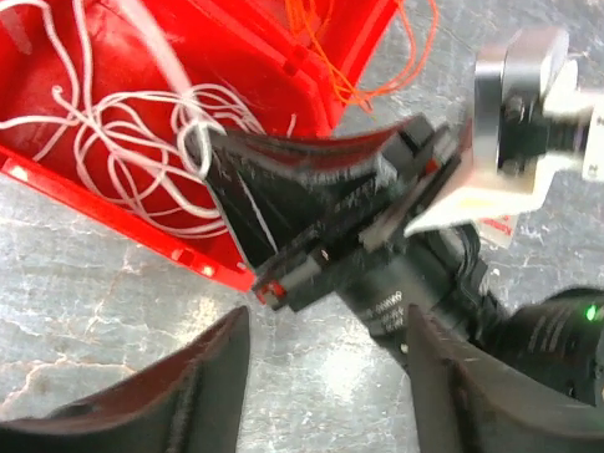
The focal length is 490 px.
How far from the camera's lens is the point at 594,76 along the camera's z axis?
48.5 centimetres

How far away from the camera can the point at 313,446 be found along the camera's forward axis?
14.56 inches

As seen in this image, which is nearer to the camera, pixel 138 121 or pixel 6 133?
pixel 6 133

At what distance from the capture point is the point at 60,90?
11.12 inches

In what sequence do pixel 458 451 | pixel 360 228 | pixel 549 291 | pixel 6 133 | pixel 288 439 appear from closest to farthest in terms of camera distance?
1. pixel 458 451
2. pixel 360 228
3. pixel 6 133
4. pixel 288 439
5. pixel 549 291

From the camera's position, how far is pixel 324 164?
0.676 ft

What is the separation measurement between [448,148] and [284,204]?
75 mm

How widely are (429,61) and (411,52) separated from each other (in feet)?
0.060

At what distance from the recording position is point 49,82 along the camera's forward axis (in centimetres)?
28.0

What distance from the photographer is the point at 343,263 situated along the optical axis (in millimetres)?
197

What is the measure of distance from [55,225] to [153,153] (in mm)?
70

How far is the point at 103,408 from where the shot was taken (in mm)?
76

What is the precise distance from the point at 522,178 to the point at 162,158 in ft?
0.708

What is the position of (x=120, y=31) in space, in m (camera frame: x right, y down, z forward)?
(-0.104, -0.112, 0.294)

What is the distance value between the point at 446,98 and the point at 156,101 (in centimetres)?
23.3

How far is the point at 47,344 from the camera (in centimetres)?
29.1

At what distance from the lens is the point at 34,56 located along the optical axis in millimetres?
273

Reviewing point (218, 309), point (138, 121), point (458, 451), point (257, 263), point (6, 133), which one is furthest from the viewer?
point (218, 309)

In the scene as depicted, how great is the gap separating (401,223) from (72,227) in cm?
20.6

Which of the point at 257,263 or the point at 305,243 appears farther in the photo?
the point at 257,263

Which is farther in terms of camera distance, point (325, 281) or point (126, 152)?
point (126, 152)

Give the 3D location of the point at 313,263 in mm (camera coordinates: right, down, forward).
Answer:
(5, 16, 208)

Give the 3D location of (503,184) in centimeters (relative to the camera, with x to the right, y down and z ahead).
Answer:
(6.7, -1.4, 16.0)
